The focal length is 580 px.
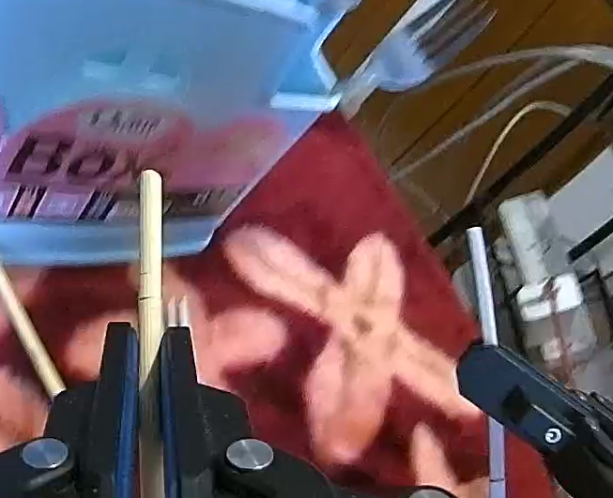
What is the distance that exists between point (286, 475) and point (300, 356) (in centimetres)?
19.4

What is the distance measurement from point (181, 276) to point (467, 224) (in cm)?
42.6

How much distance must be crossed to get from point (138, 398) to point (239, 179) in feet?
0.47

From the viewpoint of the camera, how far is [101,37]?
0.447 feet

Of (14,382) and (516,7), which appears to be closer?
(14,382)

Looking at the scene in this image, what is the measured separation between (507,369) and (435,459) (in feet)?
0.44

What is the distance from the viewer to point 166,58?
0.15 meters

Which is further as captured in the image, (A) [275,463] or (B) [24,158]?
(B) [24,158]

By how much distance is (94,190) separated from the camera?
194 millimetres

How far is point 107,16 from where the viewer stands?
132 mm

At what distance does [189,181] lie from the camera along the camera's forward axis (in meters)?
0.22

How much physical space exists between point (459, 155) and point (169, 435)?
1144 mm

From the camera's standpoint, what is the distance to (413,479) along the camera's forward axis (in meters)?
0.27

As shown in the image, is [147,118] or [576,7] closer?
[147,118]

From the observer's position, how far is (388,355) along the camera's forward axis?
316 mm

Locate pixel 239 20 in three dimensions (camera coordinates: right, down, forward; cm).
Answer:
(-1.7, -6.4, 15.2)

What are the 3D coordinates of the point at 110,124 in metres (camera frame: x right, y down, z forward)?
(-0.059, -0.038, 0.164)

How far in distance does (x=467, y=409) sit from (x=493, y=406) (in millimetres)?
162

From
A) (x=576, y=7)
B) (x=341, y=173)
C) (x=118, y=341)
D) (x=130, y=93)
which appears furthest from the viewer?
(x=576, y=7)

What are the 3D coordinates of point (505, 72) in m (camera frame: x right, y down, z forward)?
(0.432, -0.348, 1.121)

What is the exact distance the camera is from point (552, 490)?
352 mm

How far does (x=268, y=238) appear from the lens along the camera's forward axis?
1.033 ft

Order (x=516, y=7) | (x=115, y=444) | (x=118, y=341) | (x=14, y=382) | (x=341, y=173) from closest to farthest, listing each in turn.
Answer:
(x=115, y=444) → (x=118, y=341) → (x=14, y=382) → (x=341, y=173) → (x=516, y=7)
